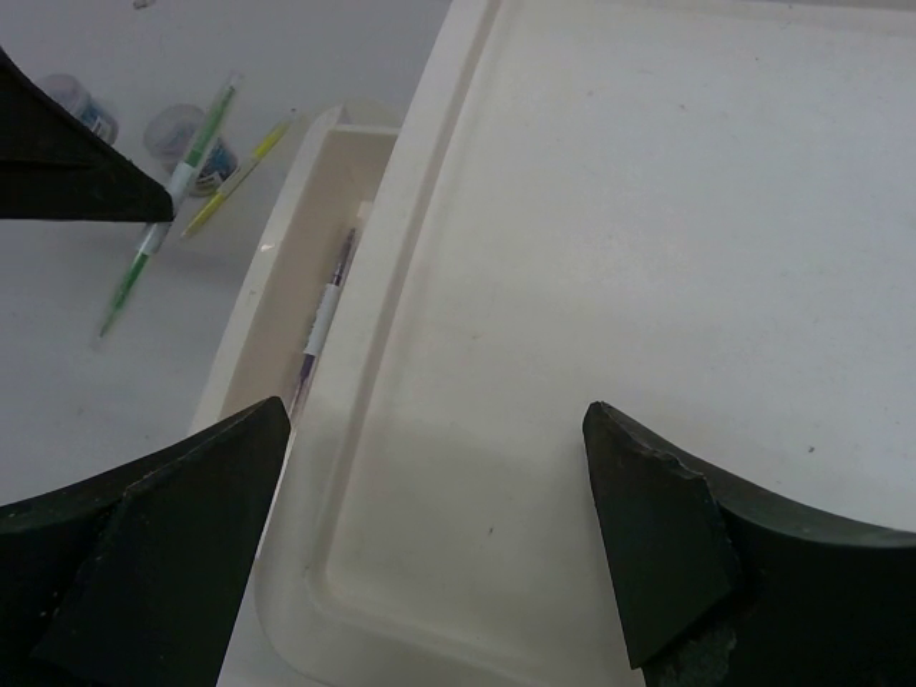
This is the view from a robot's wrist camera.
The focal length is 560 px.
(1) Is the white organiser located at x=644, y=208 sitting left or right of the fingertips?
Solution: right
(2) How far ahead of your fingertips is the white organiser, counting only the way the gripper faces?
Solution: 0.068 m
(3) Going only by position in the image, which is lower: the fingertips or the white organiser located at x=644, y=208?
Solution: the fingertips
